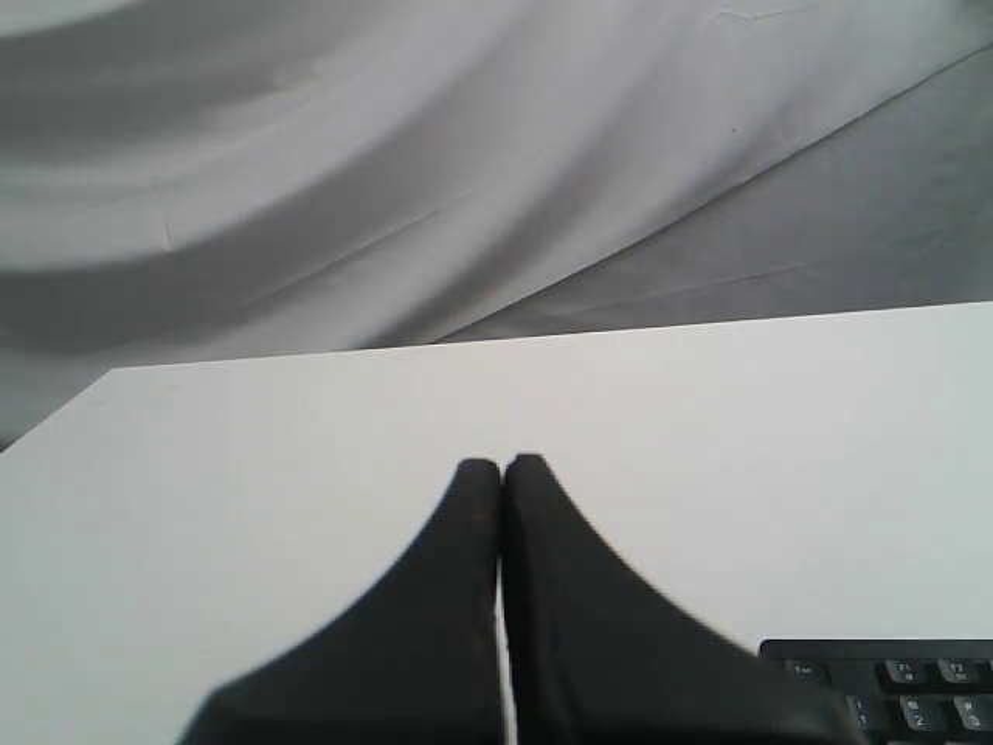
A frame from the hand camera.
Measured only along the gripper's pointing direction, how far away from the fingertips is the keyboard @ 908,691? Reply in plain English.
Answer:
Moving straight along its axis, the tool tip reaches the level of the keyboard @ 908,691 after 11.8 cm.
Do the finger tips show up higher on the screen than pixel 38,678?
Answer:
Yes.
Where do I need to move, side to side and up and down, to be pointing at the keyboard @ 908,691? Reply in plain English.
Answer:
For the TCP to aim directly at the keyboard @ 908,691, the required in-plane correction is 15.0 cm right and 14.8 cm down.
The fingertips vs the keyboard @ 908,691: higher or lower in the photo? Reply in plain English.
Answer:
The fingertips are higher in the photo.
